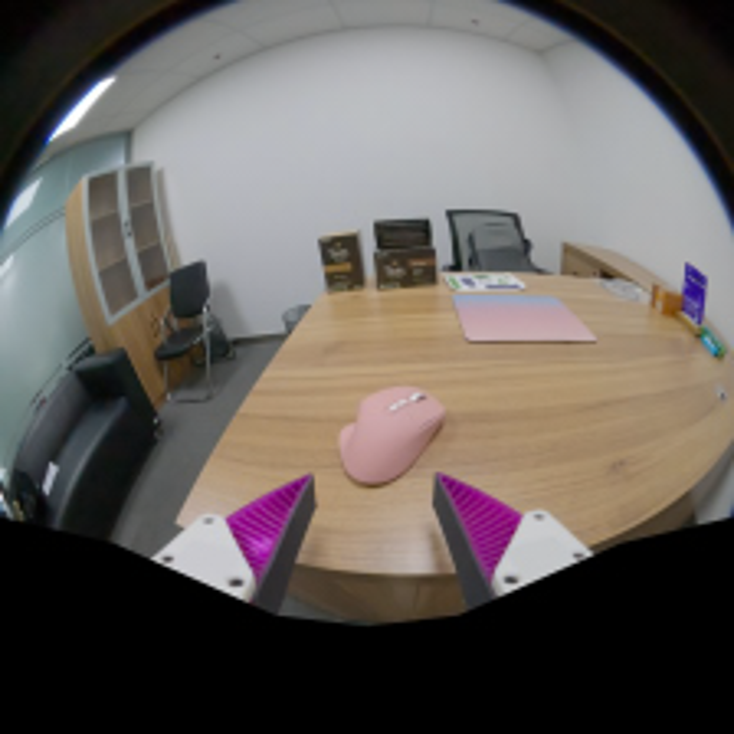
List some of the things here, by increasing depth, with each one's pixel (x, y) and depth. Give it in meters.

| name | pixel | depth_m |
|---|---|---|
| pink computer mouse | [391, 430] | 0.256 |
| pink mouse pad | [480, 316] | 0.500 |
| black box | [391, 234] | 0.625 |
| black box | [394, 267] | 0.653 |
| black box | [342, 253] | 0.660 |
| white paper | [457, 280] | 0.697 |
| black chair | [480, 240] | 1.218 |
| black chair | [188, 286] | 1.725 |
| trash bin | [289, 319] | 2.004 |

